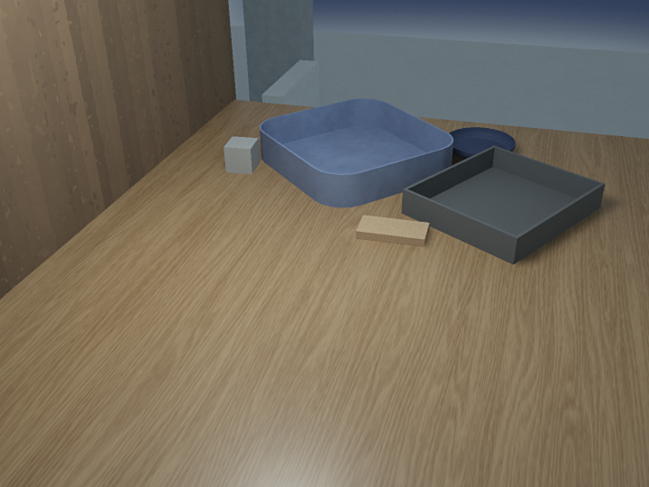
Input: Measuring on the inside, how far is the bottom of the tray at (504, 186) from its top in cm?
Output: 4.1
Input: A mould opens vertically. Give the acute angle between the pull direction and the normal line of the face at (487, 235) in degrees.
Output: 90
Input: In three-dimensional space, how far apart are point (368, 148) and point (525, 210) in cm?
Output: 38.0
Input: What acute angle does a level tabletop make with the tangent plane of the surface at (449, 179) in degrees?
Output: 90
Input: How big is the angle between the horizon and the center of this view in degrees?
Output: 31
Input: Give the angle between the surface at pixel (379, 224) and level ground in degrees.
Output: 0
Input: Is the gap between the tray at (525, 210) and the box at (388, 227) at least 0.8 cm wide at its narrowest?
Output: Yes.
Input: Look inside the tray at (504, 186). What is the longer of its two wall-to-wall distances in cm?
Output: 25.1
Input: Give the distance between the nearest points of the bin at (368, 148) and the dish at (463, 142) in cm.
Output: 2.0
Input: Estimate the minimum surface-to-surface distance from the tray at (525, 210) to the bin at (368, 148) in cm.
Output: 3.4
